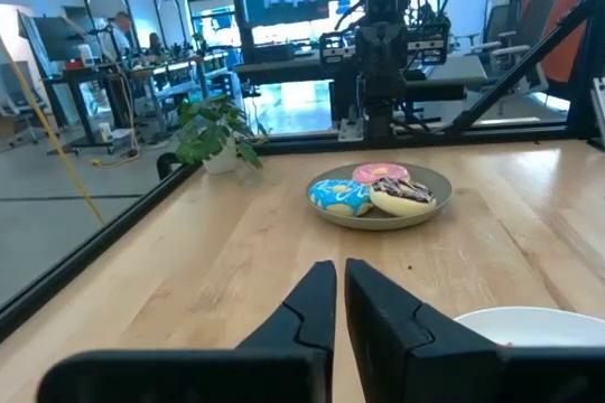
> Suppose you trimmed away the right half of the picture. Would most of the tiny red donut at (394, 169) remain?
no
> Would the horizontal pixel coordinate of the centre be smaller than that of the white plate at (517, 325)?
yes
